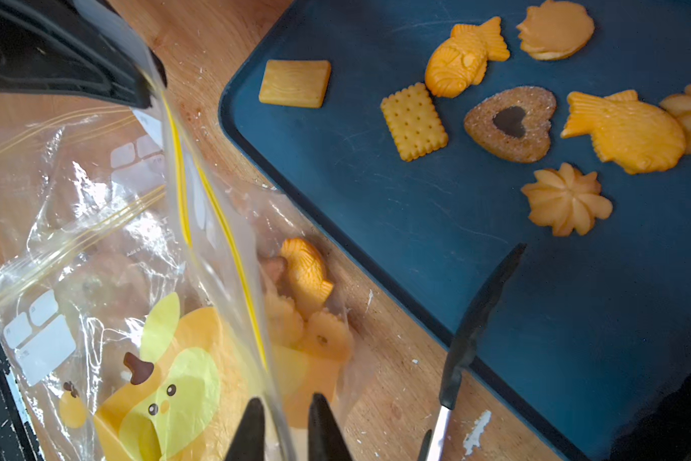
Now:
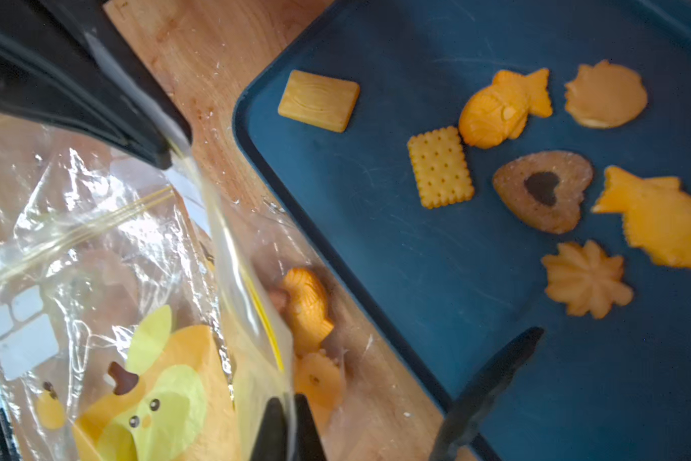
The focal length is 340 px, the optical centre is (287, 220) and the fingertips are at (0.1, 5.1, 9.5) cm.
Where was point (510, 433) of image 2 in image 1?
[515, 359]
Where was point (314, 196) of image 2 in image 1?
[301, 170]
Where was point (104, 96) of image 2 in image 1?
[84, 36]
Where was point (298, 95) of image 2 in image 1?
[275, 81]
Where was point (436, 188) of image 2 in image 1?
[412, 141]
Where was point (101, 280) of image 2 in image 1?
[111, 281]
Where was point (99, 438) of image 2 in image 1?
[120, 427]
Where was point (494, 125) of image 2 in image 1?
[456, 72]
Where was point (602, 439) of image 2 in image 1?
[607, 350]
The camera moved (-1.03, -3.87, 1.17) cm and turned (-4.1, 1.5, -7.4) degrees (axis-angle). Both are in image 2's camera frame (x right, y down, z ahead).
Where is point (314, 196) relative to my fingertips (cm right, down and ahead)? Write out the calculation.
In image 1: (301, 170)
Lens distortion: small
Corrected for the turn = (301, 170) rotated by (4.1, -1.5, 7.4) degrees = (300, 147)
Parallax in y = 147 - 196 = -49 px
Pixels from centre = 147 - 220 = -73 px
Depth = (focal length * move down - pixels from centre * move ahead) / parallax = (340 * (-3.87) - (-73) * 1.17) / (-49) = (-1315.8 - (-85.41)) / (-49) = -1230.39 / (-49) = 25.1 cm
Right of the camera = (x - centre x) * depth / focal length = (314 - 287) * 25.1 / 340 = 2.0 cm
Down from the camera = (y - centre y) * depth / focal length = (196 - 220) * 25.1 / 340 = -1.8 cm
Offset = (right, down, depth) - fingertips = (2.0, -1.8, 25.1) - (0.1, 5.1, 9.5) = (1.9, -6.9, 15.6) cm
Is that point where the fingertips would close? no
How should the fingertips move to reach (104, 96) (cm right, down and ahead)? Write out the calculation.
In image 1: (84, 36)
Lens distortion: small
Corrected for the turn = (84, 36) rotated by (4.1, -1.5, 7.4) degrees = (91, -27)
Parallax in y = -27 - 96 = -123 px
Pixels from centre = -27 - 220 = -247 px
Depth = (focal length * move down - pixels from centre * move ahead) / parallax = (340 * (-3.87) - (-247) * 1.17) / (-123) = (-1315.8 - (-288.99)) / (-123) = -1026.81 / (-123) = 8.3 cm
Right of the camera ≈ -4.5 cm
Down from the camera ≈ -2.9 cm
Offset = (right, down, depth) - fingertips = (-4.5, -2.9, 8.3) - (0.1, 5.1, 9.5) = (-4.6, -8.0, -1.2) cm
Is that point where the fingertips would close? no
